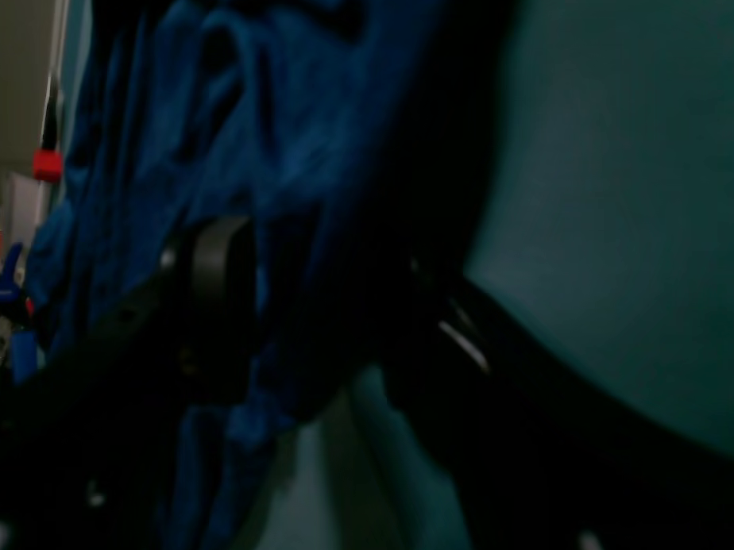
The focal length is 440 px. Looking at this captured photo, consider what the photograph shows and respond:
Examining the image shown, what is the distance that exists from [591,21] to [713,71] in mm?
22

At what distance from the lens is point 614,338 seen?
0.084m

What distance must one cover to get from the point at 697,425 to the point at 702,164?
0.136 ft

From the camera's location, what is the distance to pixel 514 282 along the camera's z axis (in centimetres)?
9.6

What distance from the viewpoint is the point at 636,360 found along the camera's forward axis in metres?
0.082

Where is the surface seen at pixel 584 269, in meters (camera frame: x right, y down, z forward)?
(0.040, -0.001, 0.087)

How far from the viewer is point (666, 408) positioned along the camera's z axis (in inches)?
3.13

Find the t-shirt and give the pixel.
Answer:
(279, 148)

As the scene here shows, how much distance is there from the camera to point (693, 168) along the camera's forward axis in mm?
75

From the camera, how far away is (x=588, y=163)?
0.085 meters

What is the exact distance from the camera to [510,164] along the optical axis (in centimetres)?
9.6

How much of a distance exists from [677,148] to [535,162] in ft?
0.074

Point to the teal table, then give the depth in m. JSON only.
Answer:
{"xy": [660, 187], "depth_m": 0.078}

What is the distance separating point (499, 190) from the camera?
0.320 feet

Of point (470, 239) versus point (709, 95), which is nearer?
point (709, 95)

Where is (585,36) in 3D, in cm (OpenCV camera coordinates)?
(3.9, -4.3, 8.4)

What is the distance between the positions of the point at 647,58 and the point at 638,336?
0.047 meters
